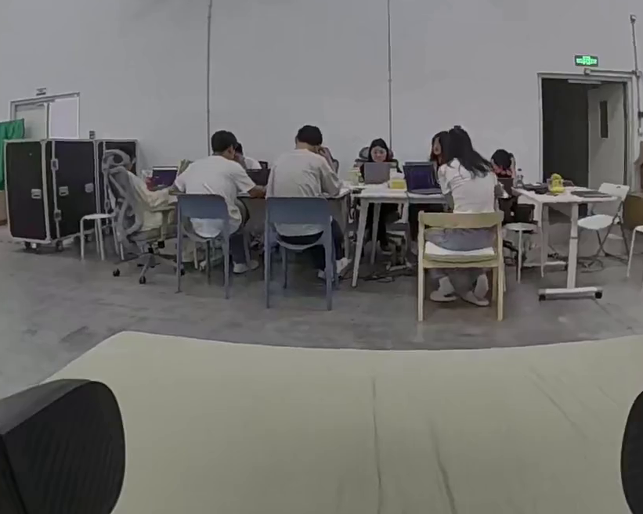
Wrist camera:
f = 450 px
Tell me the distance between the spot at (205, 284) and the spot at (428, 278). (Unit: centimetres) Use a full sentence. The distance separating the spot at (205, 284) and the spot at (428, 278) is roughly 186.8 centimetres.
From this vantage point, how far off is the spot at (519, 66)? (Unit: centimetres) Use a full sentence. The z-distance from the camera to the spot at (519, 66) is 524.0 centimetres.
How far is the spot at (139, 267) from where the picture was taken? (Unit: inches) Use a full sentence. From where the picture was taken, the spot at (139, 267) is about 169.6 inches away.
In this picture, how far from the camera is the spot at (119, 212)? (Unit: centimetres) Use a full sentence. From the lens, the spot at (119, 212) is about 373.4 centimetres away.
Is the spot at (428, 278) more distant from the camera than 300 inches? No.
